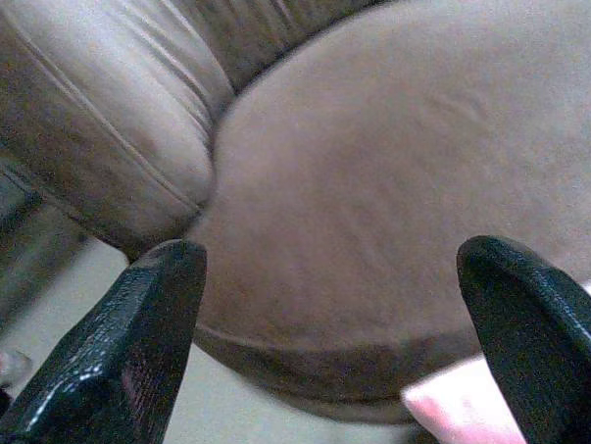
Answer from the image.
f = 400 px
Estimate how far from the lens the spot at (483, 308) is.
0.090 m
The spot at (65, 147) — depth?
0.333 m
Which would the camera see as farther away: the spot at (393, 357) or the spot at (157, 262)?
the spot at (393, 357)
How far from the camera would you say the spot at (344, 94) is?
0.461 m
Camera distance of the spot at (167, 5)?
0.498 m
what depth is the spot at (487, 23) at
0.461 m
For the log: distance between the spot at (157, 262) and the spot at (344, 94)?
0.420 m
